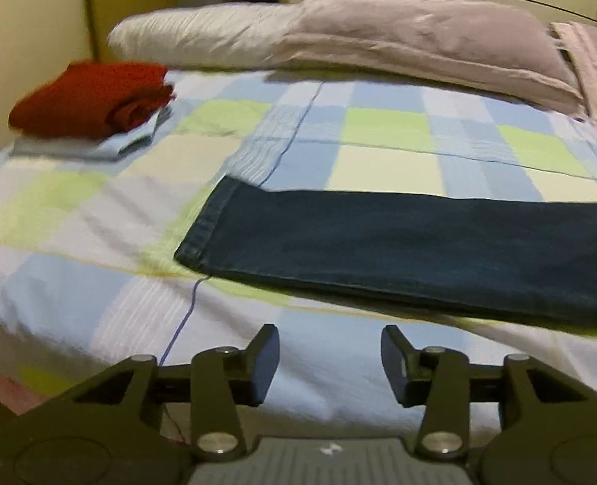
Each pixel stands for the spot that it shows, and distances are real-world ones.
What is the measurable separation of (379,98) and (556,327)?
0.576 meters

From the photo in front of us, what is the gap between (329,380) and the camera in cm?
24.4

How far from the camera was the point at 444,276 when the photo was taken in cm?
30.0

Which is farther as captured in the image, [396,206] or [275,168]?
[275,168]

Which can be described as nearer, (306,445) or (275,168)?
(306,445)

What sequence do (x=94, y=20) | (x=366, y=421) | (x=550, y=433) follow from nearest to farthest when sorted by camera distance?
(x=550, y=433)
(x=366, y=421)
(x=94, y=20)

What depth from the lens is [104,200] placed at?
0.419m

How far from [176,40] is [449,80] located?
2.179 ft

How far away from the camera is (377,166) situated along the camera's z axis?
493 millimetres

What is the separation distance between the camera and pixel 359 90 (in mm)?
742

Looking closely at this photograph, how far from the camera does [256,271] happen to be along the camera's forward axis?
0.317 m

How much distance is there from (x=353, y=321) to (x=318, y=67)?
71.9 centimetres

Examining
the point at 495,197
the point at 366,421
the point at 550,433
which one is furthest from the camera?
the point at 495,197

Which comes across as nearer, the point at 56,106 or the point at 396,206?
the point at 396,206

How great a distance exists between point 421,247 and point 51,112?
23.27 inches

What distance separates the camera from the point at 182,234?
14.41 inches

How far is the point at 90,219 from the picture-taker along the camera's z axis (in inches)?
15.29

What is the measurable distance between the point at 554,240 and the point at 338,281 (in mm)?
235

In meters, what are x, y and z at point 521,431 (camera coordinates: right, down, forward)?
(0.040, 0.035, 0.056)

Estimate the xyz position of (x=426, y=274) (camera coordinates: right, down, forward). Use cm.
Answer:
(10.6, 2.6, 30.6)

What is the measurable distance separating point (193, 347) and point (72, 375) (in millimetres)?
123

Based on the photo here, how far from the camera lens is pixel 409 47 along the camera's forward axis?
0.725m

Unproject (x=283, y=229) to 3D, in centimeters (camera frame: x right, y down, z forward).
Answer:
(-1.4, -1.2, 36.1)
